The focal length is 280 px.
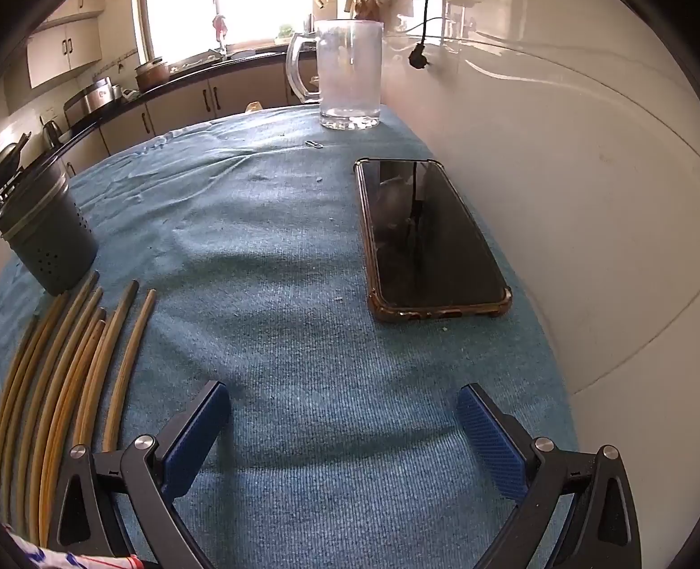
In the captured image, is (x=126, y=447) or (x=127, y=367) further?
(x=127, y=367)

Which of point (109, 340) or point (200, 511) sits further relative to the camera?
point (109, 340)

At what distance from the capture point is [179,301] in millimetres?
144

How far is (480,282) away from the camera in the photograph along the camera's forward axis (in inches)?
5.69

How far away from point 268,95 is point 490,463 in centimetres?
146.0

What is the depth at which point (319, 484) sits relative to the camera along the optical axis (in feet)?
0.286

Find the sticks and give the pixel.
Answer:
(74, 362)

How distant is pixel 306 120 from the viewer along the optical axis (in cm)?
34.2

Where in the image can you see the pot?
(48, 237)

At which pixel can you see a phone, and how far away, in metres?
(429, 237), 0.167 metres

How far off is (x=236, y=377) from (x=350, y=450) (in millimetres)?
62

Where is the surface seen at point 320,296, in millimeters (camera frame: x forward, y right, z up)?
(148, -16, -7)

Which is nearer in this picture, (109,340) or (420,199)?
(109,340)

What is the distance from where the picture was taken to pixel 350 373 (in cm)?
12.0

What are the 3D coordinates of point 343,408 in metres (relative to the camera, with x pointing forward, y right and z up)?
(0.110, -0.003, -0.053)

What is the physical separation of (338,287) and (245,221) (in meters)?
0.094

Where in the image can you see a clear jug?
[348,70]

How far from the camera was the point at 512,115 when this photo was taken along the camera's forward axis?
24.1 cm

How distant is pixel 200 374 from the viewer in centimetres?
11.6

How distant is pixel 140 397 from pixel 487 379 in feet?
0.585

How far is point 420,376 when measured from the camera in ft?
0.390

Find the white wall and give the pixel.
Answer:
(572, 196)
